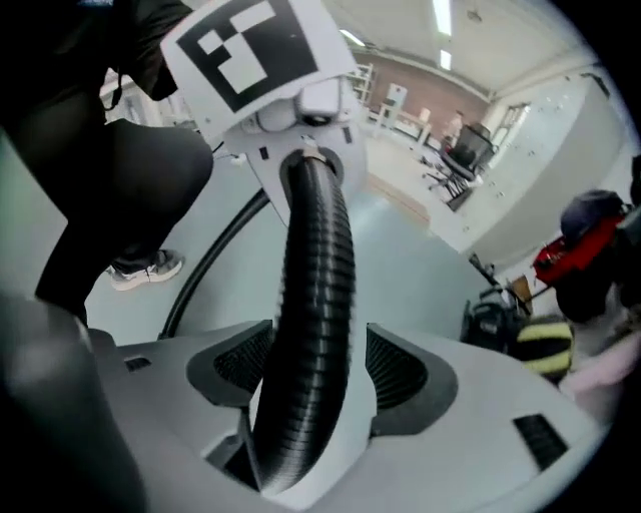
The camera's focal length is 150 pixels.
I want to know how far the spot at [259, 278] is from the camera. -> 48 centimetres.
I need to know which of the spot at [260, 222] and the spot at [240, 159] is farther from the camera. -> The spot at [240, 159].
Work out how far the spot at [256, 304] is from the camera's viewpoint. -> 43 centimetres.
I'd like the distance from the camera to the spot at [210, 325]. -> 37 centimetres.
depth from camera for the spot at [405, 336] -> 6 centimetres.
From this vantage point, how far off is the spot at [342, 136]? -> 10 centimetres.
